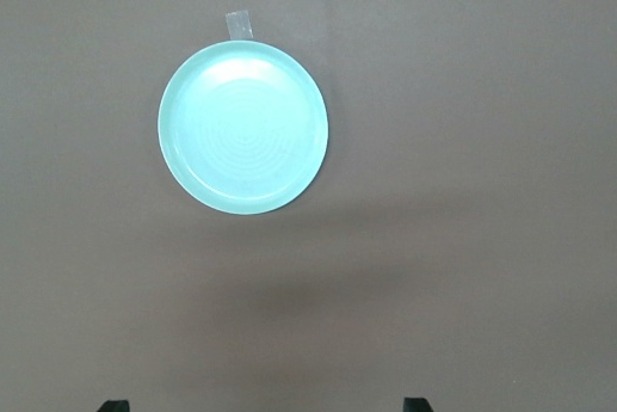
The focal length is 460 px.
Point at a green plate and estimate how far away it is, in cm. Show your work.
Pixel: (245, 127)
Endpoints: (181, 65), (305, 190)
Size in the image = √((305 - 181)² + (190 - 65)²) = 176 px
Actual size ≈ 18.6 cm
Depth = focal length · actual size / size in the image = 460 · 18.6 / 176 = 48.6 cm
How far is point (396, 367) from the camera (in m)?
0.576
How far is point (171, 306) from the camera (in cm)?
56.5
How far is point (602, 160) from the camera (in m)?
0.508
